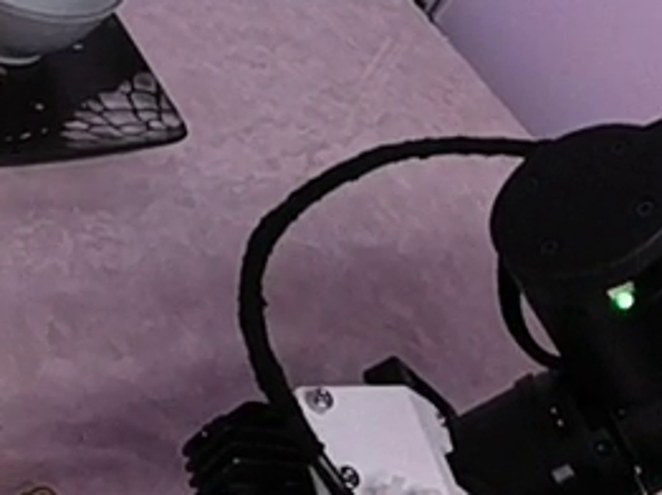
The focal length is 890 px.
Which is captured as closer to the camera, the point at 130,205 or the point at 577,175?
the point at 577,175

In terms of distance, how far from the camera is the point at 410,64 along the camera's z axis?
2.665 feet

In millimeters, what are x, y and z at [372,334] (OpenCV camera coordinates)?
(24, 51, 525)

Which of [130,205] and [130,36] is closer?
[130,205]

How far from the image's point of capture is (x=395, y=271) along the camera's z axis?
22.86 inches

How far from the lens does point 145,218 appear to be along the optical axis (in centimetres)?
50.0

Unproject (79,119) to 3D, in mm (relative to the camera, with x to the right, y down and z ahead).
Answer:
(-149, -75, 513)

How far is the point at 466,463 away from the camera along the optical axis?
27.9 centimetres

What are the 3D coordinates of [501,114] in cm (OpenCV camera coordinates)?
(16.1, -12.7, 83.1)

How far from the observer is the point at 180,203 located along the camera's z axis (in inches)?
20.63

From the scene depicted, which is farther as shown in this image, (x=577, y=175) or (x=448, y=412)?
(x=448, y=412)

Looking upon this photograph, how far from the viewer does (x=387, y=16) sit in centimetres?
86.7

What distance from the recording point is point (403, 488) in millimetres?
236

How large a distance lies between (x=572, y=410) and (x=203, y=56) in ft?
1.498

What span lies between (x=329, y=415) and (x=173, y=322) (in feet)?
0.755

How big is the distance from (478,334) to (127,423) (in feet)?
0.854

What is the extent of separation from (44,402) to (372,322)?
0.215 metres

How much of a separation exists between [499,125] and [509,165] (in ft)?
0.221

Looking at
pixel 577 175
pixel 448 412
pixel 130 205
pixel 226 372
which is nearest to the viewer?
pixel 577 175

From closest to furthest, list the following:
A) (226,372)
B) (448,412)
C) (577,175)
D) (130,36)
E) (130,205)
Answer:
(577,175)
(448,412)
(226,372)
(130,205)
(130,36)

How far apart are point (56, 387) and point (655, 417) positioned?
0.263 m

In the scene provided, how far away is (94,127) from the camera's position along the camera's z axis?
51.4 cm

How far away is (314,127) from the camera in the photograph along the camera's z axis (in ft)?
2.143
